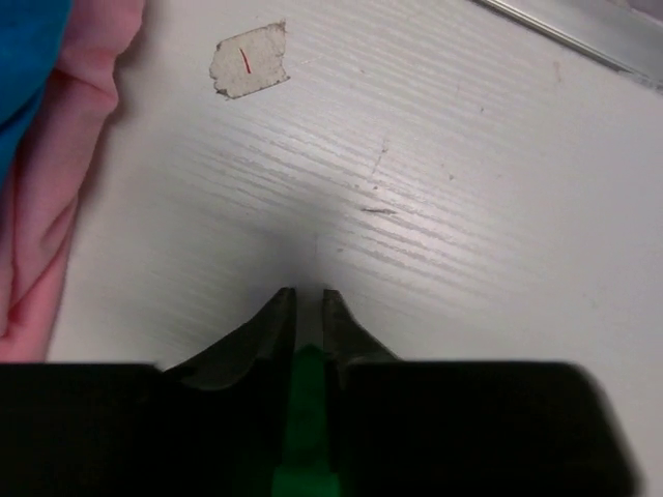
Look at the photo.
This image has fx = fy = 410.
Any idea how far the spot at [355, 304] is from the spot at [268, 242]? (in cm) Approximately 4.0 cm
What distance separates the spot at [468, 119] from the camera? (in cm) Approximately 14.7 cm
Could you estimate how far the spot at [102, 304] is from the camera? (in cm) Approximately 14.9 cm
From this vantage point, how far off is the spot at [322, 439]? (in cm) Approximately 15.4 cm
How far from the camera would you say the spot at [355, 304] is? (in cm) Approximately 15.2 cm
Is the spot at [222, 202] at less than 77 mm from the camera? No
